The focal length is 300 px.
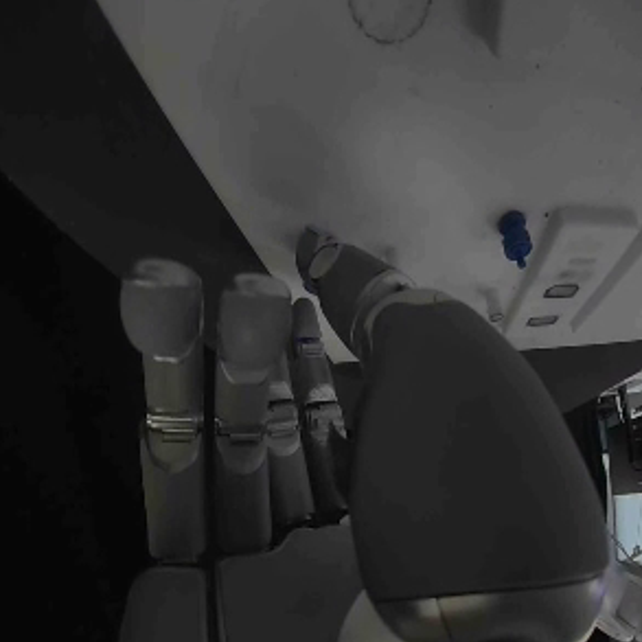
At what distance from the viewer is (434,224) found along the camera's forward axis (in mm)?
135

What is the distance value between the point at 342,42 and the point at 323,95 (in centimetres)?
1.7

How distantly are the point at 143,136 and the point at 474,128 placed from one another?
0.133 m

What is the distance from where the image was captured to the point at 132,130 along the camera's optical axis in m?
0.105

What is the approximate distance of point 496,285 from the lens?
0.166 m

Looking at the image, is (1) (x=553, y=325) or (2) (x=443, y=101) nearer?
(2) (x=443, y=101)

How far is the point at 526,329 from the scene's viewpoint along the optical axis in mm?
196

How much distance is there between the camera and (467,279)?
0.166m

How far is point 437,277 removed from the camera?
16.8 cm

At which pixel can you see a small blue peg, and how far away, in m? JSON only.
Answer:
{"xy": [511, 233], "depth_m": 0.117}

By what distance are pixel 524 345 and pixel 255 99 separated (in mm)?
267

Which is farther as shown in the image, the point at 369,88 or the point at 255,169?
the point at 255,169

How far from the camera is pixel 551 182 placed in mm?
99

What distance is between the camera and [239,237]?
0.158 metres

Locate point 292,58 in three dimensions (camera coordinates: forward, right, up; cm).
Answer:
(8.1, -1.1, 6.7)

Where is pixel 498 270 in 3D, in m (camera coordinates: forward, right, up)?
(0.154, 0.105, 0.026)
